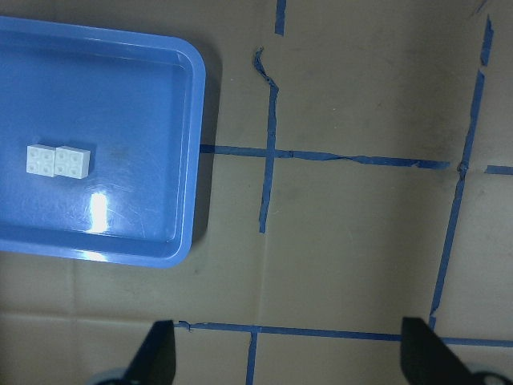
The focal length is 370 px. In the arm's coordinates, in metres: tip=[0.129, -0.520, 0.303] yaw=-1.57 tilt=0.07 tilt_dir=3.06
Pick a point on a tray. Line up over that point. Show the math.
Tray: pixel (121, 95)
Going straight down, the gripper lands at: (269, 198)
Error right in the picture ≈ -0.173 m
Error up in the picture ≈ 0.126 m
Picture right, in the arm's axes = (cos(yaw), sin(yaw)) = (cos(-1.57), sin(-1.57)) = (0.001, -1.000)
Picture up, in the arm's axes = (-sin(yaw), cos(yaw)) = (1.000, 0.001)
Move = error right × picture right + error up × picture up = -0.173 × (0.001, -1.000) + 0.126 × (1.000, 0.001) = (0.126, 0.173) m
Goal = tip + move = (0.129, -0.520) + (0.126, 0.173) = (0.255, -0.347) m
Distance to move = √(0.126² + 0.173²) = 0.214 m
Lined up before moving (within 0.02 m)? 0.214 ≥ 0.02, so no
